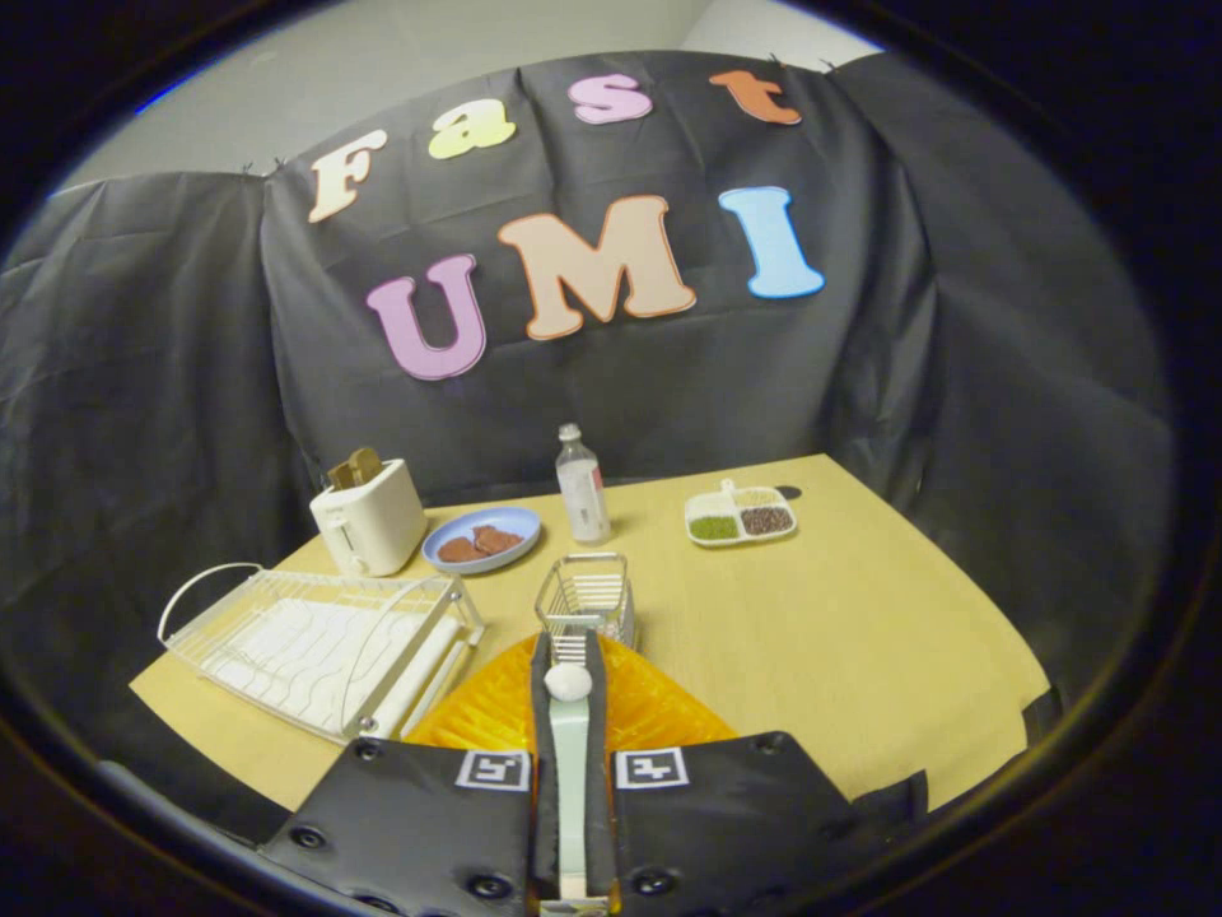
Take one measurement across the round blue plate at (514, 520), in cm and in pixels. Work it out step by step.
Actual span ≈ 21.2 cm
Edge pixels: (427, 559), (539, 522)
Span in pixels = √((539 - 427)² + (559 - 522)²) = 118 px
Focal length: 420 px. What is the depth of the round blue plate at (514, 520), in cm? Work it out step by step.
Distance = focal length × actual span / span in pixels = 420 × 21.2 / 118 = 75.5 cm
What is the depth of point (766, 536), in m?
0.543
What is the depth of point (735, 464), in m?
0.878
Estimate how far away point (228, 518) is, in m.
0.848
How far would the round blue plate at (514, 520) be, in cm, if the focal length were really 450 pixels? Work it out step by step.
Distance = focal length × actual span / span in pixels = 450 × 21.2 / 118 = 80.8 cm
